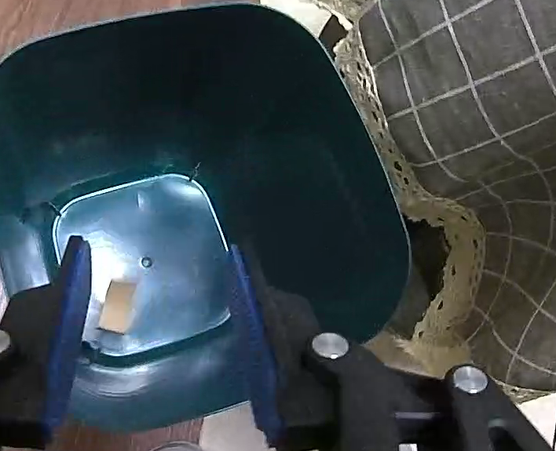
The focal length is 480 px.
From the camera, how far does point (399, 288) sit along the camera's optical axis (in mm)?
281

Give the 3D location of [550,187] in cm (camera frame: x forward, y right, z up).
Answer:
(26.8, 17.2, 1.4)

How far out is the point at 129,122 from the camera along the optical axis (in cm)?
40.9

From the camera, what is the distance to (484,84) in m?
0.215

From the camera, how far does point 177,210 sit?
1.719 ft

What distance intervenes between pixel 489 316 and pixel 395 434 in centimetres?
30.9

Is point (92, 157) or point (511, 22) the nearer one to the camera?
point (511, 22)

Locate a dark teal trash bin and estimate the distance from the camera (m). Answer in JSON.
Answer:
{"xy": [320, 160], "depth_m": 0.346}

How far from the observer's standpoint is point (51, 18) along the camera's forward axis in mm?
526

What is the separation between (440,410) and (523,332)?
25.1 centimetres

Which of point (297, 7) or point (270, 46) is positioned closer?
point (270, 46)

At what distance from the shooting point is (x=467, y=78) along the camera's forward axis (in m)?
0.220

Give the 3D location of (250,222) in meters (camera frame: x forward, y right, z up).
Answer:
(0.488, -0.028, 0.003)

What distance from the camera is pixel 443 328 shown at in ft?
1.260

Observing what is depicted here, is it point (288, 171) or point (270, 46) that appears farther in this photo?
point (288, 171)

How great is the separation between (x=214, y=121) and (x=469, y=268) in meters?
0.266

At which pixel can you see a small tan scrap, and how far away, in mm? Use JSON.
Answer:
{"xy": [119, 305], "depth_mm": 476}

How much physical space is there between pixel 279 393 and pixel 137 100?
0.334 meters

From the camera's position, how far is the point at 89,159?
1.483ft
